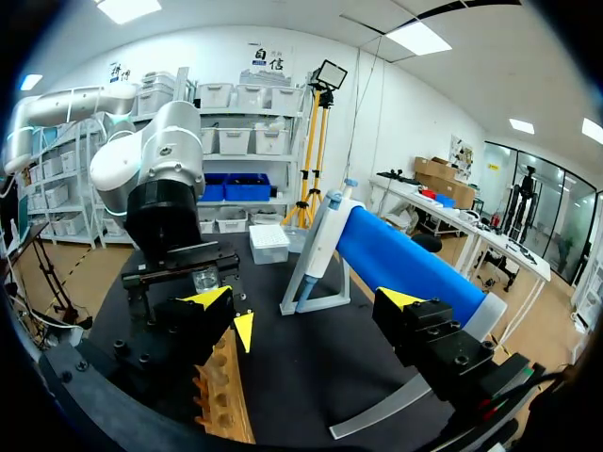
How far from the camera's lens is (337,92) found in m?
2.12

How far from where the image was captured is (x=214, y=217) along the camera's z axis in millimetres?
1978

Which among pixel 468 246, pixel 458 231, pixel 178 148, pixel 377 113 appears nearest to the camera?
pixel 178 148

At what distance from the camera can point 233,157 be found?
1584 mm

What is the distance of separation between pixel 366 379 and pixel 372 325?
0.14 meters

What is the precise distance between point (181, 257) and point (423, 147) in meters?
3.67

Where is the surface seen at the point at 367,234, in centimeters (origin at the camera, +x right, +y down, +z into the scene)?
(7.4, 1.6, 22.9)

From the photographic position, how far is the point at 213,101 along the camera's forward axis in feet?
4.45

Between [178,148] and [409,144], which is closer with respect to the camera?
[178,148]

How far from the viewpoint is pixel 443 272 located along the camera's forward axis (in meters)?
0.13

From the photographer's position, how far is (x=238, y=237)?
2.241ft

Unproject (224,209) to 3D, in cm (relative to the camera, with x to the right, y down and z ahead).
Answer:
(-89.0, -11.8, 206.6)

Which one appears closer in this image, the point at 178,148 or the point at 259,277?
the point at 178,148

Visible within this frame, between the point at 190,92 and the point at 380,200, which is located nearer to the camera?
the point at 190,92

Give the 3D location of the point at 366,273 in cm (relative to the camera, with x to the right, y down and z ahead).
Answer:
(7.0, 6.0, 21.2)

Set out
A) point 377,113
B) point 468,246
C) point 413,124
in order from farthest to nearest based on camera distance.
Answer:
point 413,124 > point 377,113 > point 468,246

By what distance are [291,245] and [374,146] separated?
2481 mm

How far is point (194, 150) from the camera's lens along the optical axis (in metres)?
0.23

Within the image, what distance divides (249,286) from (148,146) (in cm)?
38.7

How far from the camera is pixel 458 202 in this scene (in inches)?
92.81

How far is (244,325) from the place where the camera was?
15.8 centimetres

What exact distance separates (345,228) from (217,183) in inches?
74.43

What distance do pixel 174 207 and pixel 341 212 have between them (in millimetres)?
191
